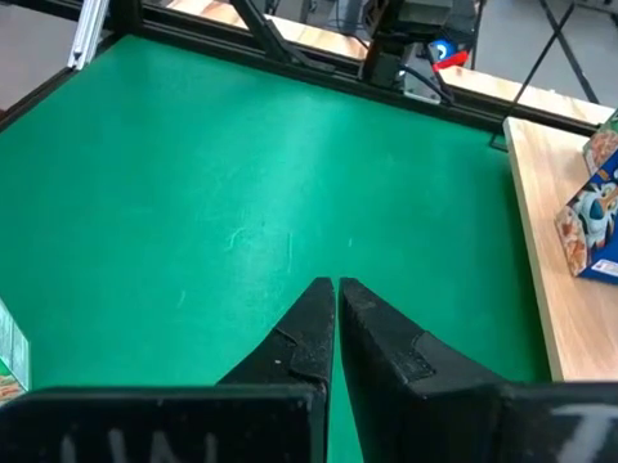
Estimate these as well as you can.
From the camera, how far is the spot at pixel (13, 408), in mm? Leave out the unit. 33
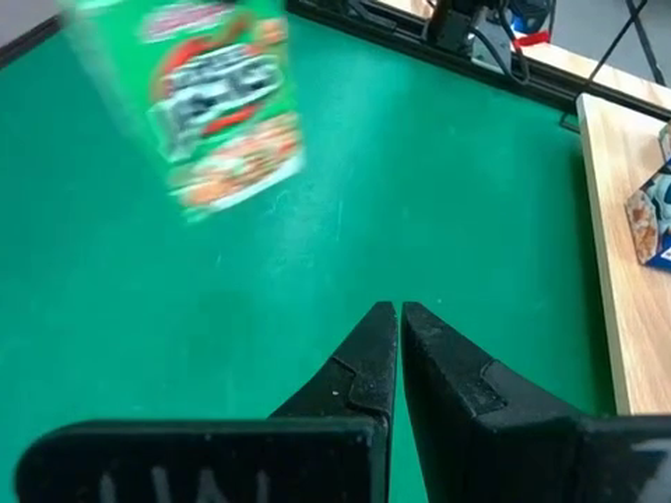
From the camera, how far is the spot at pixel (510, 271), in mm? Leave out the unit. 368
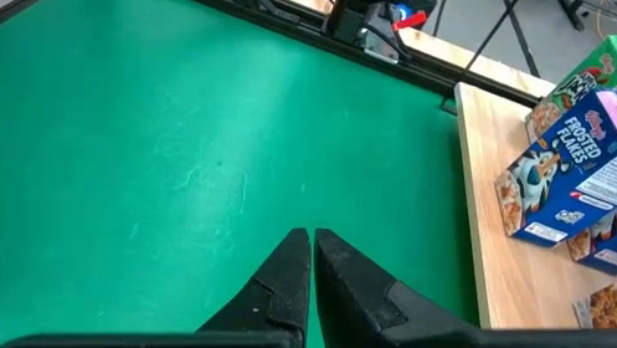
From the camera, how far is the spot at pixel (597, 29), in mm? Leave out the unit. 3733
